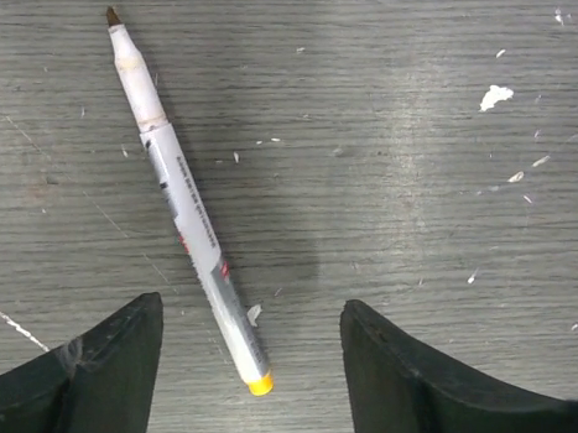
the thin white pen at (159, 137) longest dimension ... 14 cm
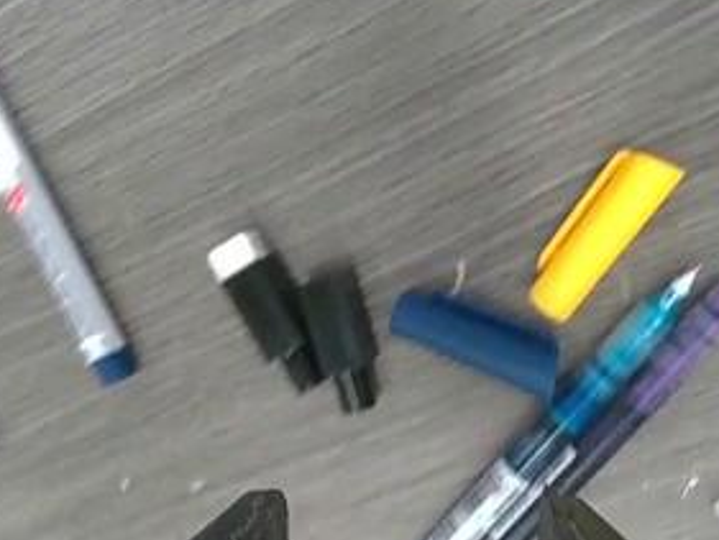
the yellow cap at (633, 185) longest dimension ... 4 cm
